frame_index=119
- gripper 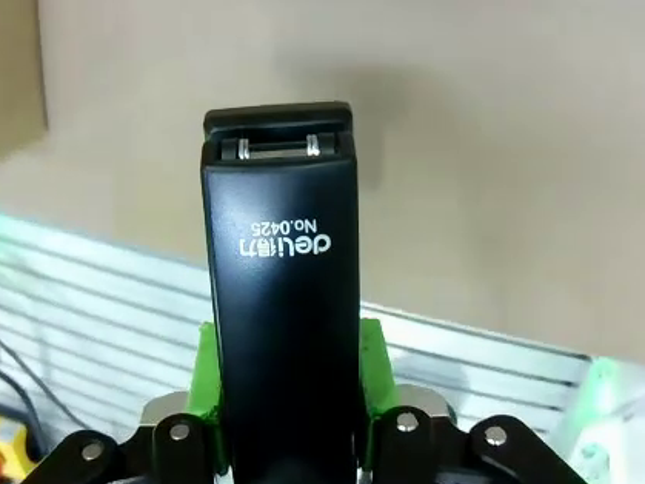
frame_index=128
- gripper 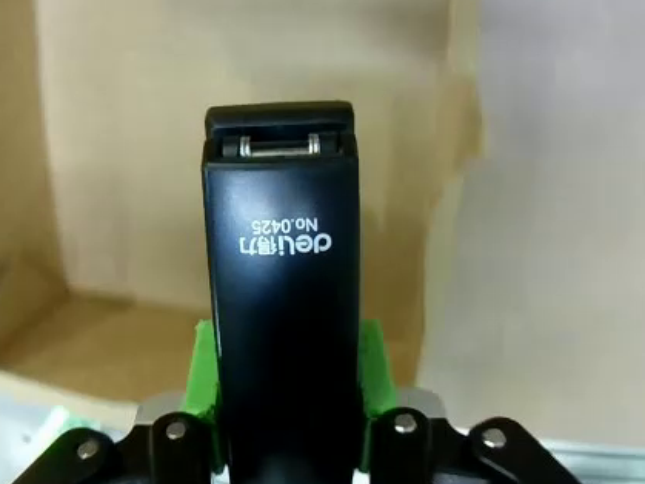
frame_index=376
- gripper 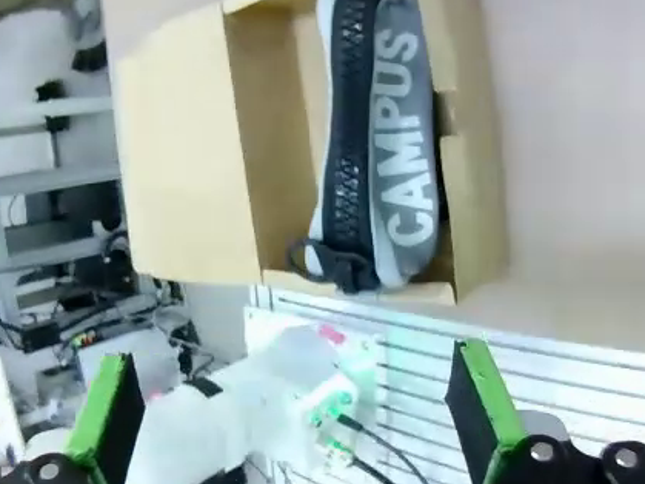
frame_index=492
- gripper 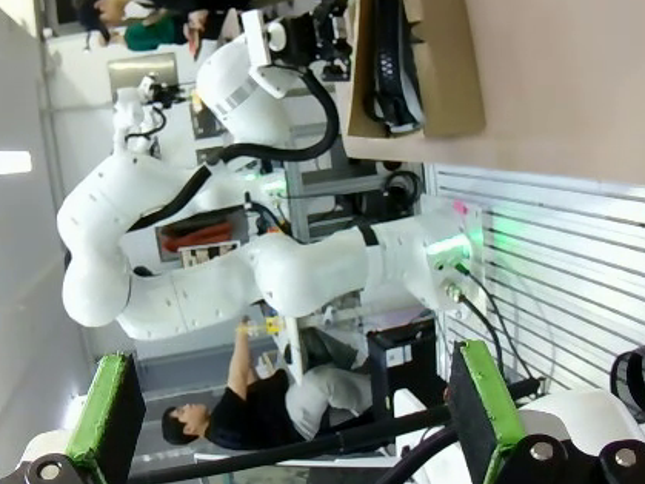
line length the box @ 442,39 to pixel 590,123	24.2 cm.
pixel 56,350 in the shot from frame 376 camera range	199.1 cm.
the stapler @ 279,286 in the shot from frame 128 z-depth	10.2 cm.
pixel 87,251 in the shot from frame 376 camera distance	205.2 cm.
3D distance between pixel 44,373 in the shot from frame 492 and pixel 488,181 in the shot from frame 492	436.1 cm.
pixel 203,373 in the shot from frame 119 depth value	12.1 cm.
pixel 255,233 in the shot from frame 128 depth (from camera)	9.8 cm.
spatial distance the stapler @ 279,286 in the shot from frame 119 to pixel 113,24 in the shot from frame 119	16.8 cm.
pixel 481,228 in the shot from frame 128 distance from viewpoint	23.8 cm.
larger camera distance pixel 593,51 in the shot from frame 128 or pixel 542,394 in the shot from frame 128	Pixel 542,394 in the shot from frame 128.
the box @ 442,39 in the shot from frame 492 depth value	65.0 cm.
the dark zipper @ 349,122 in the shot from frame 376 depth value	33.0 cm.
